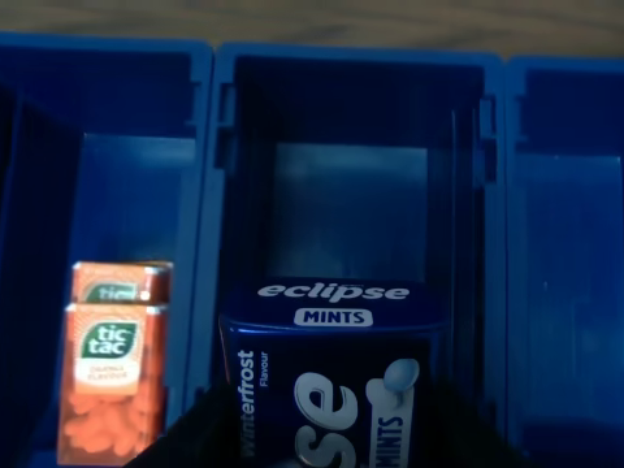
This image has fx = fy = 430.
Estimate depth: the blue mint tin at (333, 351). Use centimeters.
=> Close to 6.5 centimeters.
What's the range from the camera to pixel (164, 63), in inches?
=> 6.1 inches from the camera.
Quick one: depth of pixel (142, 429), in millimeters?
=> Looks like 166 millimeters.
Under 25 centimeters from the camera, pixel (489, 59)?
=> yes
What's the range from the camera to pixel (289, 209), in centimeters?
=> Depth: 21.6 centimeters.
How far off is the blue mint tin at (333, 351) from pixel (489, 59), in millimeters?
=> Roughly 124 millimeters in a straight line.
